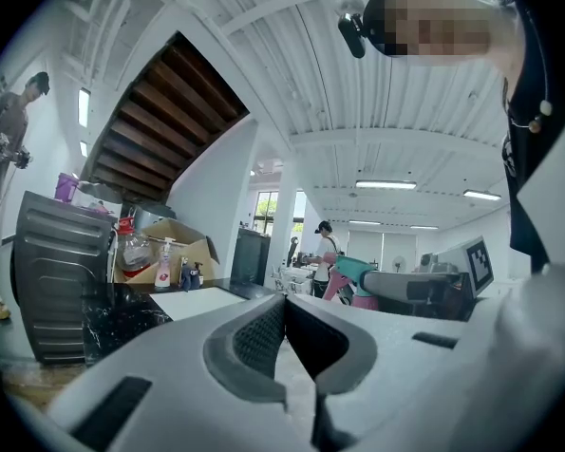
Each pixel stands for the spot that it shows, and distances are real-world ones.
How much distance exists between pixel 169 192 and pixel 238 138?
161.7 centimetres

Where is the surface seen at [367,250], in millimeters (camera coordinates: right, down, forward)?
(2958, 839, 4513)

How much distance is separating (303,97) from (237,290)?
2.125 m

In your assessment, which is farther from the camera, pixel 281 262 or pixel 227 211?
pixel 281 262

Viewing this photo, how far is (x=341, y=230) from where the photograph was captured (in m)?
4.635

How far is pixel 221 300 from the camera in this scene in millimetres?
652

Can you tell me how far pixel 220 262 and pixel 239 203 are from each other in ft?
2.090

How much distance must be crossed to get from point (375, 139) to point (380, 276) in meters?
2.192

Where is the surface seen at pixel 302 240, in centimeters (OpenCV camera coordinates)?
(55.1, 40.7, 391.6)

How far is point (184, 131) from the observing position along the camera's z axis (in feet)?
4.725

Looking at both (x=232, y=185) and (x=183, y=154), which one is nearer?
(x=232, y=185)

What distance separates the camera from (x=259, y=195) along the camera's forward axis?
3.896 metres

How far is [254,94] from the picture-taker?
3.879ft

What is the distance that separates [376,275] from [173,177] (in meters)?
2.650

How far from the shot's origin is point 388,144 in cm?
180.9

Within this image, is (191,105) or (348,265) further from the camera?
(191,105)

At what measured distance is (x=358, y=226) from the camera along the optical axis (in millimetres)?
4491

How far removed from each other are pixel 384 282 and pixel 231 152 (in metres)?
2.013

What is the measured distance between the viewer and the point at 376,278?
13.2 centimetres

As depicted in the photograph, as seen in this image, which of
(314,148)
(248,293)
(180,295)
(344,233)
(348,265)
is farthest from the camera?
(344,233)

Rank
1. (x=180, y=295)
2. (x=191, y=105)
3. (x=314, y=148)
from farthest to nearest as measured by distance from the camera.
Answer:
1. (x=314, y=148)
2. (x=191, y=105)
3. (x=180, y=295)

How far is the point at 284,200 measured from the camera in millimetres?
2215

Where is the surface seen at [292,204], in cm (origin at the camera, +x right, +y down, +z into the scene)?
(16.5, -33.8, 223.9)
